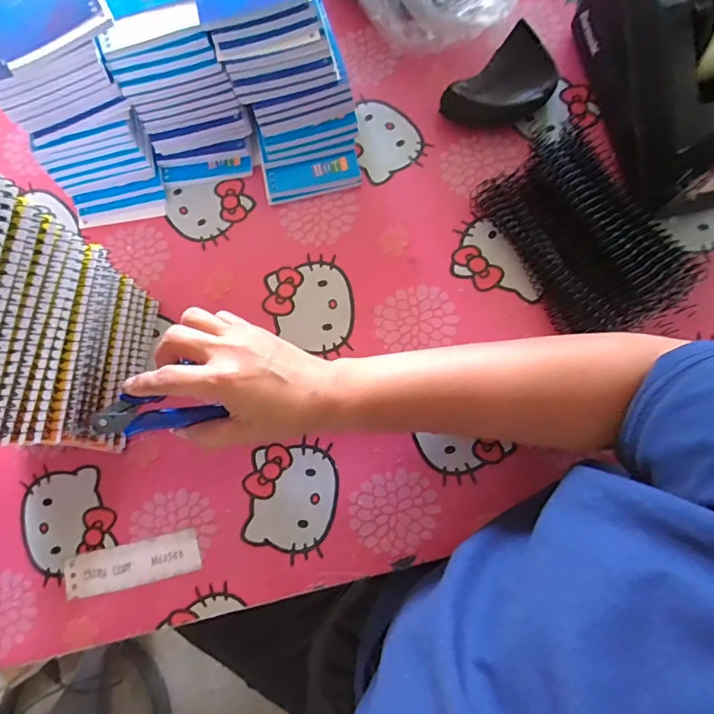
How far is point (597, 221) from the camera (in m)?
0.355
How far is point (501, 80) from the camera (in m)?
0.398
